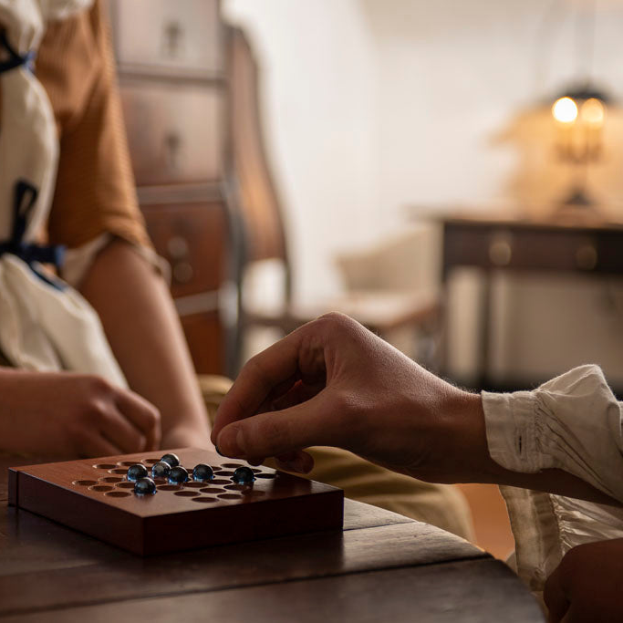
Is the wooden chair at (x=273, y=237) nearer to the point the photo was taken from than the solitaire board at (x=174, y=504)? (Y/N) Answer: N
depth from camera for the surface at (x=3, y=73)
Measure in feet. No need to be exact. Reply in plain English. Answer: The surface at (x=3, y=73) sits 5 feet from the camera.
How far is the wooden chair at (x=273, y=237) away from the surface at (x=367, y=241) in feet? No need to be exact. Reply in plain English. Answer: Measured in 3D, the distance from the wooden chair at (x=273, y=237) to the surface at (x=367, y=241) is 4 feet.
